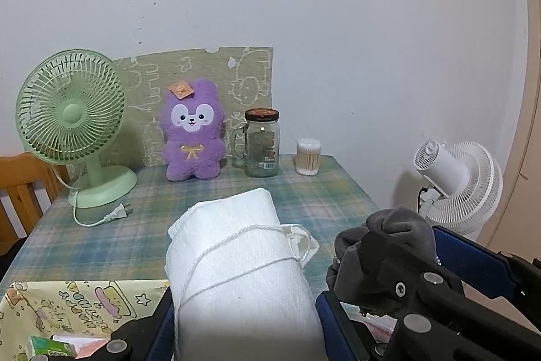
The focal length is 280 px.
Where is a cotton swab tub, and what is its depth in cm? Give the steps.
Location: (308, 157)
Opposite edges: (306, 175), (309, 138)
Size in pixels = √((309 − 306)² + (175 − 138)²) = 37 px
Physical size ≈ 8.3 cm
Depth = focal length × physical size ÷ size in pixels = 280 × 8.3 ÷ 37 = 62.8 cm
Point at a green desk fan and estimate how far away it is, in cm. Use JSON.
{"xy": [74, 122], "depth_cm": 38.5}
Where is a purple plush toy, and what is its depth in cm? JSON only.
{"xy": [194, 131], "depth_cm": 55.2}
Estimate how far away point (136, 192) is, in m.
0.57
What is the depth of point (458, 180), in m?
0.59
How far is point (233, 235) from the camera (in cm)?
10.8
